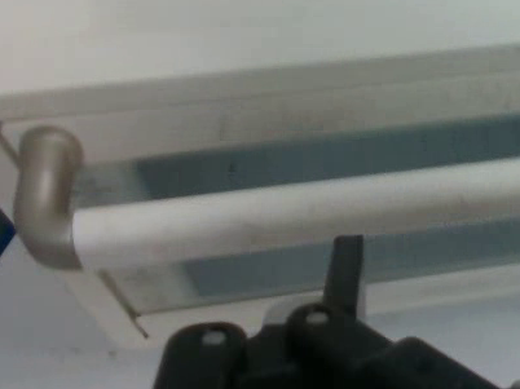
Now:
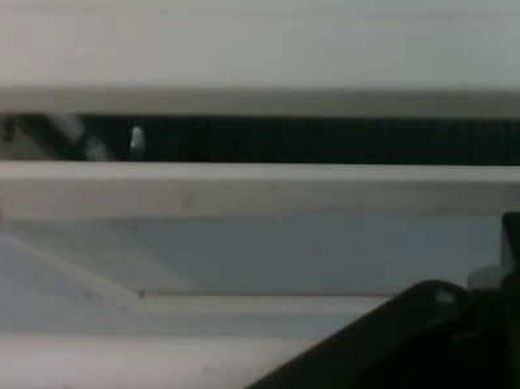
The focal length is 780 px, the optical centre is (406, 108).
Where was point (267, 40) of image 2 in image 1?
[277, 39]
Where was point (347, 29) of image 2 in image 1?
[330, 26]
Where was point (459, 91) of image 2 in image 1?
[412, 56]
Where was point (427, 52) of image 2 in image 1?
[386, 35]
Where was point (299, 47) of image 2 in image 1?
[300, 41]
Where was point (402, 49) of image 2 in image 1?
[370, 35]
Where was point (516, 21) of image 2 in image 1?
[441, 10]
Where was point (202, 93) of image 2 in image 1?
[237, 78]
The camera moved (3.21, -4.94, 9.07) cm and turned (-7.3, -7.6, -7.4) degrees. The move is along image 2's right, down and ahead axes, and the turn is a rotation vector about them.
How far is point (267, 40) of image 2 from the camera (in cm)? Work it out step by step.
Same point in image 1: (277, 39)
Lens distortion: small
Corrected for the turn = (277, 39) rotated by (7.3, 7.6, 7.4) degrees = (396, -71)
Parallax in x = 396 - 267 = 129 px
Pixels from centre = 396 - 406 = -10 px
Depth = (focal length · move right - pixels from centre · move ahead) / parallax = (780 · 3.21 - (-10) · 9.07) / 129 = (2503.8 - (-90.7)) / 129 = 2594.5 / 129 = 20.1 cm
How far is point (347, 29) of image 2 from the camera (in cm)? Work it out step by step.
Same point in image 1: (330, 26)
Lens distortion: small
Corrected for the turn = (330, 26) rotated by (7.3, 7.6, 7.4) degrees = (451, -78)
Parallax in y = -78 - 29 = -107 px
Pixels from centre = -78 - 108 = -186 px
Depth = (focal length · move down - pixels from centre · move ahead) / parallax = (780 · (-4.94) - (-186) · 9.07) / (-107) = (-3853.2 - (-1687.02)) / (-107) = -2166.18 / (-107) = 20.2 cm
